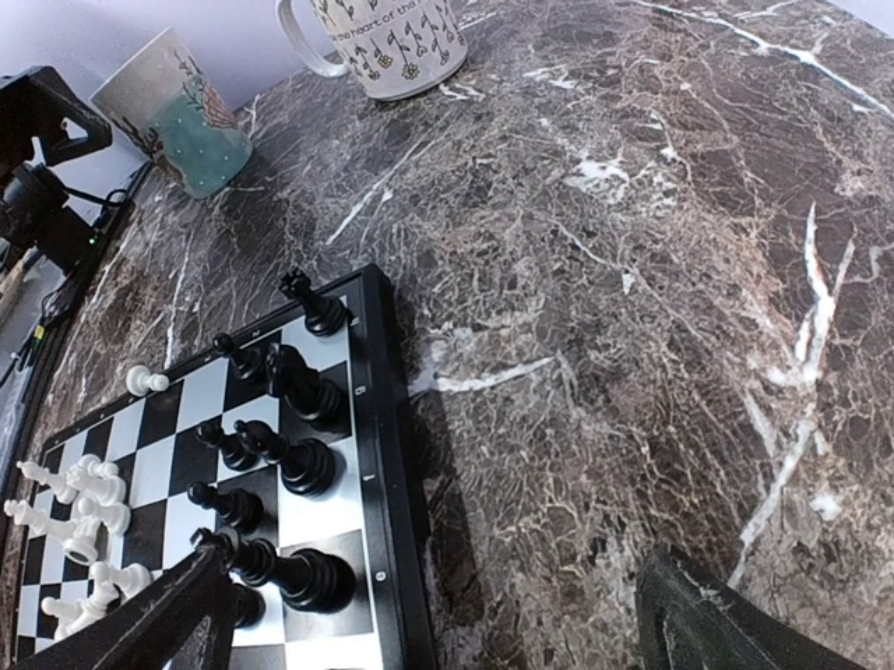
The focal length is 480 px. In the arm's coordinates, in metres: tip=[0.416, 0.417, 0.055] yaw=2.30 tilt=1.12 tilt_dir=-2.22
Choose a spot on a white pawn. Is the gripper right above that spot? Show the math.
White pawn: at (141, 380)
Spot straight below the gripper: (489, 594)
Gap right in the image ≈ -0.168 m
Gap up in the image ≈ 0.095 m
Image right, in the arm's axes = (cos(yaw), sin(yaw)) = (cos(2.30), sin(2.30)) = (-0.666, 0.746)
Image up, in the arm's axes = (-sin(yaw), cos(yaw)) = (-0.746, -0.666)
Move = gap right * image right + gap up * image up = -0.168 * (-0.666, 0.746) + 0.095 * (-0.746, -0.666) = (0.041, -0.189) m
New position = tip + move = (0.416, 0.417) + (0.041, -0.189) = (0.457, 0.228) m
Distance to move = sqrt(0.041^2 + (-0.189)^2) = 0.193 m
Lined up (within 0.02 m)? 0.193 >= 0.02, so no
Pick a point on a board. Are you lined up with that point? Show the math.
Board: at (365, 519)
Spot straight below the gripper: (489, 594)
Gap right in the image ≈ -0.032 m
Gap up in the image ≈ 0.022 m
Image right, in the arm's axes = (cos(yaw), sin(yaw)) = (cos(2.30), sin(2.30)) = (-0.666, 0.746)
Image up, in the arm's axes = (-sin(yaw), cos(yaw)) = (-0.746, -0.666)
Move = gap right * image right + gap up * image up = -0.032 * (-0.666, 0.746) + 0.022 * (-0.746, -0.666) = (0.005, -0.039) m
New position = tip + move = (0.416, 0.417) + (0.005, -0.039) = (0.421, 0.378) m
Distance to move = sqrt(0.005^2 + (-0.039)^2) = 0.039 m
Lined up (within 0.02 m)? 0.039 >= 0.02, so no
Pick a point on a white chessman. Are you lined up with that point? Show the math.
White chessman: at (32, 471)
Spot straight below the gripper: (489, 594)
Gap right in the image ≈ -0.234 m
Gap up in the image ≈ 0.040 m
Image right, in the arm's axes = (cos(yaw), sin(yaw)) = (cos(2.30), sin(2.30)) = (-0.666, 0.746)
Image up, in the arm's axes = (-sin(yaw), cos(yaw)) = (-0.746, -0.666)
Move = gap right * image right + gap up * image up = -0.234 * (-0.666, 0.746) + 0.040 * (-0.746, -0.666) = (0.126, -0.201) m
New position = tip + move = (0.416, 0.417) + (0.126, -0.201) = (0.542, 0.216) m
Distance to move = sqrt(0.126^2 + (-0.201)^2) = 0.237 m
Lined up (within 0.02 m)? 0.237 >= 0.02, so no
